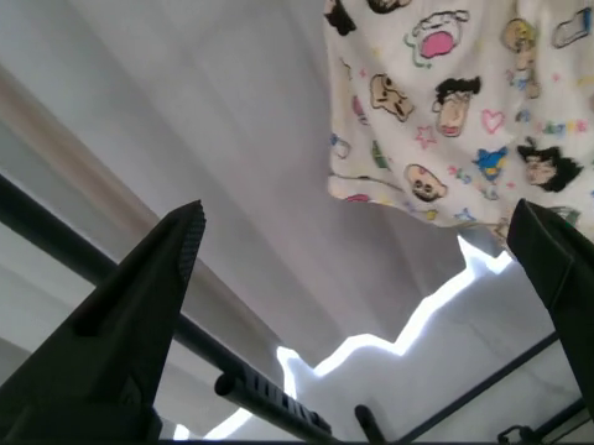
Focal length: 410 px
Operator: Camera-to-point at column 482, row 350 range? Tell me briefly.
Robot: Estimated at 0.965 m.
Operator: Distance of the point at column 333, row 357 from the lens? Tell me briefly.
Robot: Its depth is about 1.102 m.
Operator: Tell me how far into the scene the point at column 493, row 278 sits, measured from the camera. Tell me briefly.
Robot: Maybe 1.051 m.
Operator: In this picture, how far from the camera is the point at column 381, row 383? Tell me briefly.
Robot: The depth is 1.017 m.
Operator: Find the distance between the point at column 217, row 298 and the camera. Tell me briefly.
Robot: Around 0.918 m.
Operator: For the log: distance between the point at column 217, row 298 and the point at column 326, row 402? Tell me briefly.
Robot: My estimate is 0.414 m.
